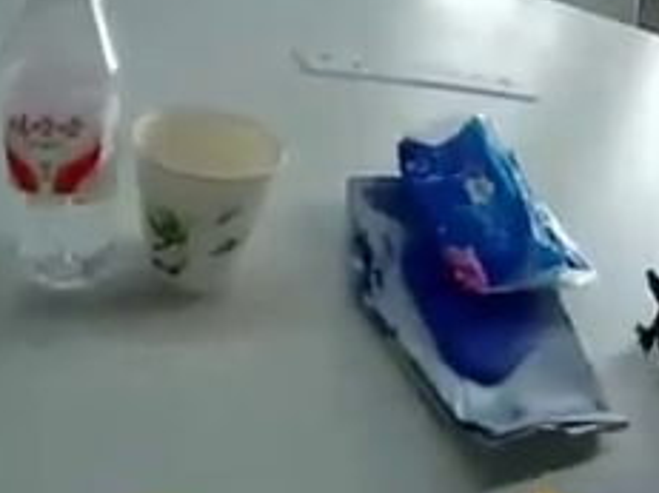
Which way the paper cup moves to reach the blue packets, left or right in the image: right.
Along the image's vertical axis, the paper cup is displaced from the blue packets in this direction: up.
